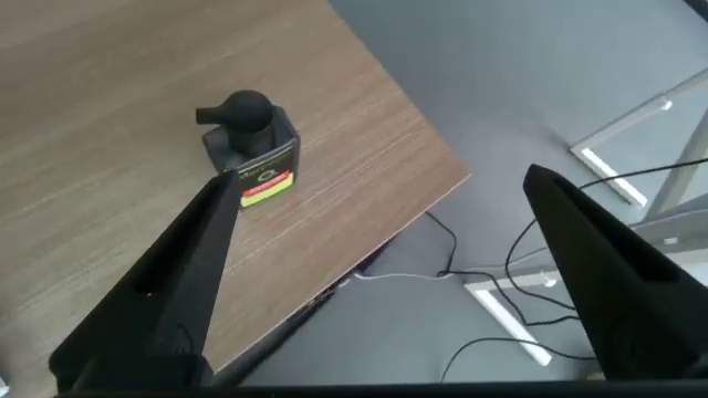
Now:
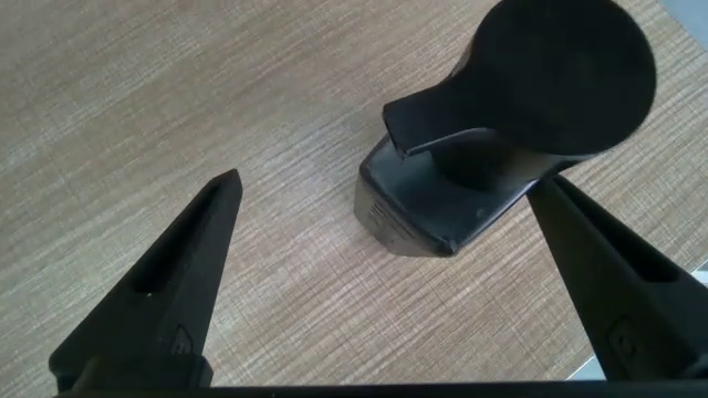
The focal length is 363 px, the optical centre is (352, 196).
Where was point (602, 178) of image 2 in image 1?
[366, 174]
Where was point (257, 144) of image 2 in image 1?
[169, 149]
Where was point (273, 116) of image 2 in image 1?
[180, 134]
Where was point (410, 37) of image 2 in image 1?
hidden
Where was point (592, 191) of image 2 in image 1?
[358, 180]
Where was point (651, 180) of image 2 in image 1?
[389, 175]
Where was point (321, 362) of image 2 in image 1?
hidden
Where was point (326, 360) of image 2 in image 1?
hidden
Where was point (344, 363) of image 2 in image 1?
hidden
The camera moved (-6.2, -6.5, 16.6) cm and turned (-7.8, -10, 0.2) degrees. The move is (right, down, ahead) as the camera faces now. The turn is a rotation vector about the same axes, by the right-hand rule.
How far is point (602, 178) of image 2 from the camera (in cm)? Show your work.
Same point in image 1: (366, 174)
Lens distortion: small
Corrected for the turn = (366, 174) rotated by (7.8, 10, -0.2) degrees = (431, 122)
Shift in x = 431 - 602 = -171 px
Pixels from centre = 431 - 352 = 79 px
Depth = (focal length × move right - pixels from centre × move ahead) / shift = (363 × (-6.2) - 79 × 16.6) / (-171) = (-2250.6 - 1311.4) / (-171) = -3562 / (-171) = 20.8 cm
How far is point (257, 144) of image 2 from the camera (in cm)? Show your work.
Same point in image 1: (169, 149)
Lens distortion: small
Corrected for the turn = (169, 149) rotated by (7.8, 10, -0.2) degrees = (239, 103)
Shift in y = 103 - 144 = -41 px
Pixels from centre = 103 - 196 = -93 px
Depth = (focal length × move down - pixels from centre × move ahead) / shift = (363 × (-6.5) - (-93) × 16.6) / (-41) = (-2359.5 - (-1543.8)) / (-41) = -815.7 / (-41) = 19.9 cm
